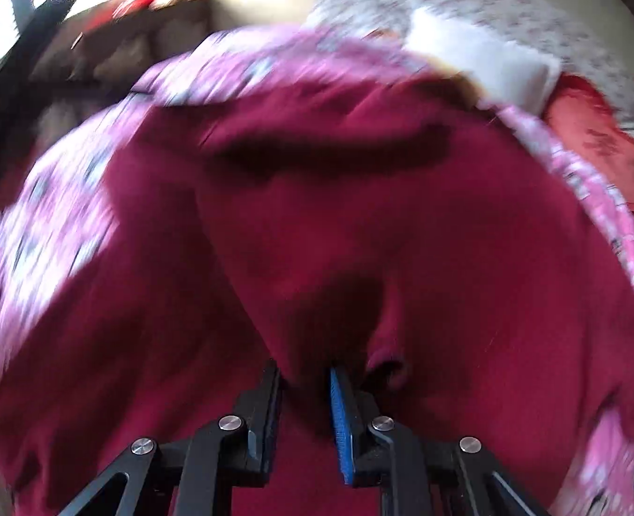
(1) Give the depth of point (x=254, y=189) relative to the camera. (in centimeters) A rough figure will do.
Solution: I'd estimate 18 centimeters.
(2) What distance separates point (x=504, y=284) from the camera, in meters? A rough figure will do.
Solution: 0.13 meters.
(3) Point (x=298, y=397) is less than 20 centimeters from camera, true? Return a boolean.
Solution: True
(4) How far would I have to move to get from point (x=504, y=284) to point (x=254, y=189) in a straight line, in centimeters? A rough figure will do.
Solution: About 16 centimeters apart.
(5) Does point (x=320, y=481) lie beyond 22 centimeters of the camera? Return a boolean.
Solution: False
